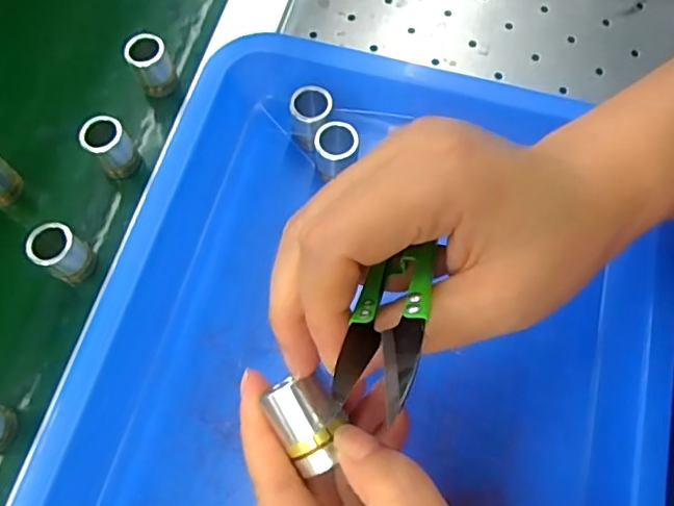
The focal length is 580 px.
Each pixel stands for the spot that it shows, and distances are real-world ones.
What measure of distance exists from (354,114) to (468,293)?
0.614 feet

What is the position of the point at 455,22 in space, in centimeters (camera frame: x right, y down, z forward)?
(7.5, -14.6, 36.6)

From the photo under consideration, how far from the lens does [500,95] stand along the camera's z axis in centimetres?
31.1

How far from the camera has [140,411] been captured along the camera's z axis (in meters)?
0.272

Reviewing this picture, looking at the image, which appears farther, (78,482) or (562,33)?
(562,33)

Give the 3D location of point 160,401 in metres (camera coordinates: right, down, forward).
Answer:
(-0.083, 0.070, 0.274)

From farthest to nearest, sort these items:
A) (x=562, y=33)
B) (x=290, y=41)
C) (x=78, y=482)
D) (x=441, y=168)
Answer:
(x=562, y=33), (x=290, y=41), (x=78, y=482), (x=441, y=168)

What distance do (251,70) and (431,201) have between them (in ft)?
0.669

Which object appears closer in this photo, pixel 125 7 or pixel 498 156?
pixel 498 156

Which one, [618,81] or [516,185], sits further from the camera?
[618,81]

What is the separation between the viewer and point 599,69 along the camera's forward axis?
0.353 m

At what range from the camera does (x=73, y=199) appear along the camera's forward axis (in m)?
0.334

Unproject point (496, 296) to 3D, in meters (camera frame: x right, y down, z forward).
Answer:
(0.046, 0.012, 0.166)

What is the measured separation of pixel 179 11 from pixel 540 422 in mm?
327

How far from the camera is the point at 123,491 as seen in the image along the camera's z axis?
0.265 m

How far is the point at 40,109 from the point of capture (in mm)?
357

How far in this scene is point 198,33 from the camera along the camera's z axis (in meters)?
0.373

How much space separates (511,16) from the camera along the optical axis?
36.8 centimetres

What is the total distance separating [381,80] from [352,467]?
8.39 inches

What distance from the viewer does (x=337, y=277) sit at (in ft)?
0.504

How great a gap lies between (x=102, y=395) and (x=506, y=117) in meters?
0.246

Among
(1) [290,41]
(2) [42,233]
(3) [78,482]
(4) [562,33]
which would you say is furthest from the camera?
(4) [562,33]

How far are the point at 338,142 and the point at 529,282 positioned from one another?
0.161 m
